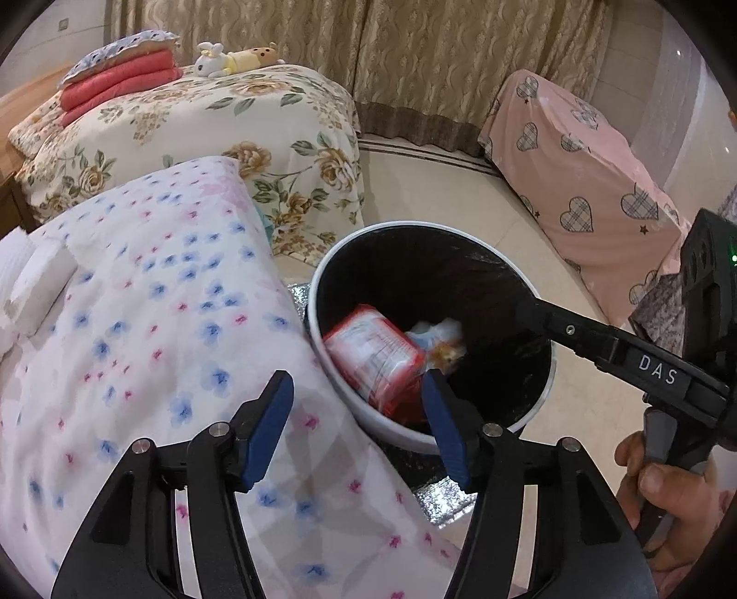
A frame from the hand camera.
real distance the point at (448, 107) to the red packet @ (374, 357):
1978 mm
the white quilt @ (152, 323) depth from viewpoint:
135 mm
Distance (the floral-covered bed @ (207, 134), the white-rimmed trash bin @ (433, 227)):
706 mm
straight-line distance the point at (355, 518) to the white quilt @ (152, 323):
147 mm
